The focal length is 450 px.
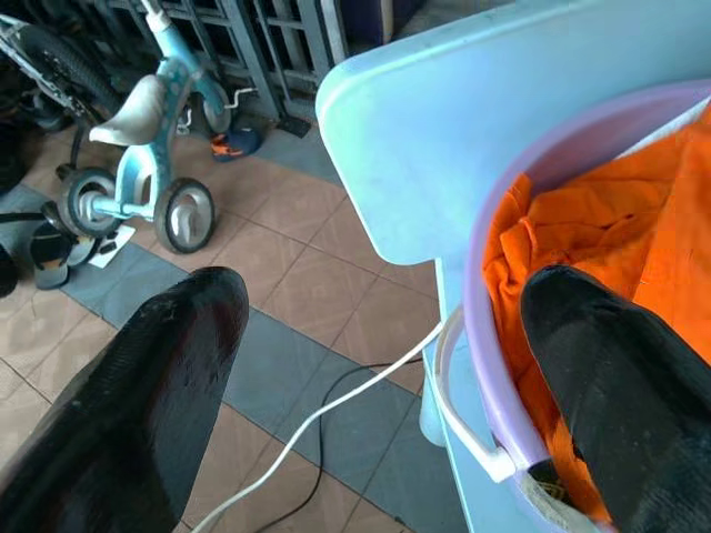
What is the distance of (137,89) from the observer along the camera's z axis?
1026mm

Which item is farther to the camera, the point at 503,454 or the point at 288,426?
the point at 288,426

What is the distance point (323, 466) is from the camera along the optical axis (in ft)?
2.61

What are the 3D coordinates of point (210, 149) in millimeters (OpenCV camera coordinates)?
(-416, -325, 1255)

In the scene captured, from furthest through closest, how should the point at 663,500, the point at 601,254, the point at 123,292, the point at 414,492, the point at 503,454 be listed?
the point at 123,292
the point at 414,492
the point at 601,254
the point at 503,454
the point at 663,500

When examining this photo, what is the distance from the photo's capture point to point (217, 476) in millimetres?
811

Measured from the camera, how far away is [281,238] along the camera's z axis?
3.448ft

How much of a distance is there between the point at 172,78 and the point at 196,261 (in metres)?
0.44

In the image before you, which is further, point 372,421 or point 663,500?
point 372,421

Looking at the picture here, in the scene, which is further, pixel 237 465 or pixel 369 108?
pixel 237 465

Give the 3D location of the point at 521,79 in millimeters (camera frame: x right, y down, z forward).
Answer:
(109, -125, 300)

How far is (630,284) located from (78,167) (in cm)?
144.3

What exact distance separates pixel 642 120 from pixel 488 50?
0.385ft

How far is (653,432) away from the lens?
0.205 ft

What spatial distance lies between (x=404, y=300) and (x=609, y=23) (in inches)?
27.04

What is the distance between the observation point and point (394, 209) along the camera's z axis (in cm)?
36.4

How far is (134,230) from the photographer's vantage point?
3.734ft

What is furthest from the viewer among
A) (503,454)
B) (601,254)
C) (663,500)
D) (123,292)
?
(123,292)

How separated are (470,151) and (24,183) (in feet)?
4.75

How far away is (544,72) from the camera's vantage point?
0.30m

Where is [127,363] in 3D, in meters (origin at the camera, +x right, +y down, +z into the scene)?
(-0.032, 0.014, 0.062)

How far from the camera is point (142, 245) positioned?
1108 mm

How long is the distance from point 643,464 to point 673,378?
14mm
